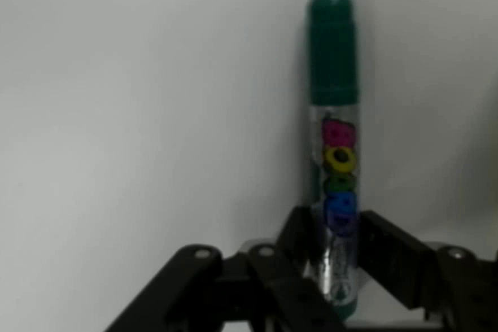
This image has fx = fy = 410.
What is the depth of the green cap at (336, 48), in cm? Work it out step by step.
Real size ~ 1.5 cm
Edge pixels: (308, 49), (355, 48)
Apparent size = sqrt((355 - 308)**2 + (49 - 48)**2) = 47 px
Distance = focal length * real size / apparent size = 410 * 1.5 / 47 = 13.1 cm
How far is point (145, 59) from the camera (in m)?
0.15
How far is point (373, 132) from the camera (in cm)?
15.7
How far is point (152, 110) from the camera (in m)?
0.16
